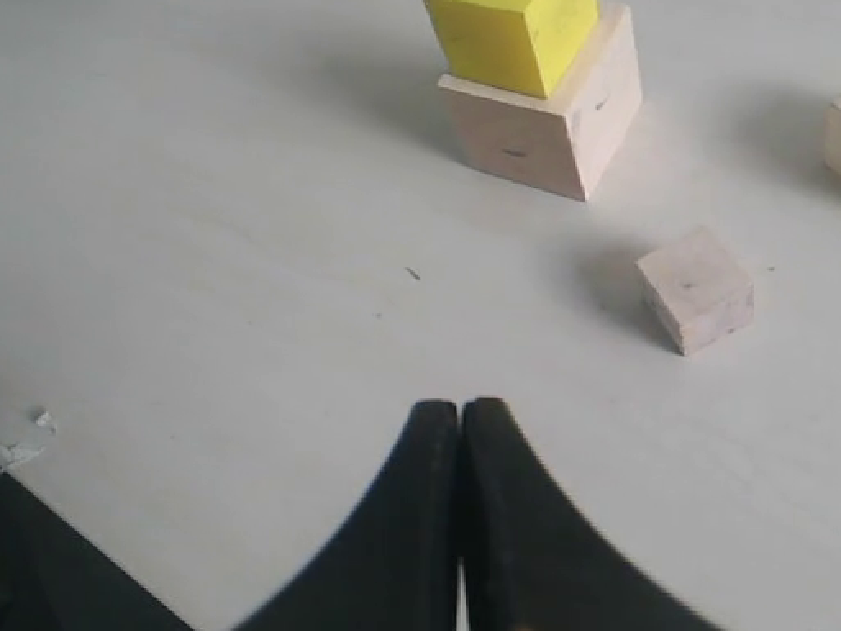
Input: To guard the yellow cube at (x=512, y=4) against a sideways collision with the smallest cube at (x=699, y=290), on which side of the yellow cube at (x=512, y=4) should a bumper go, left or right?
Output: right
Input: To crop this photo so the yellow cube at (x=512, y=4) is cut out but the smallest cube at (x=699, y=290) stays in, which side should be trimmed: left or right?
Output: left
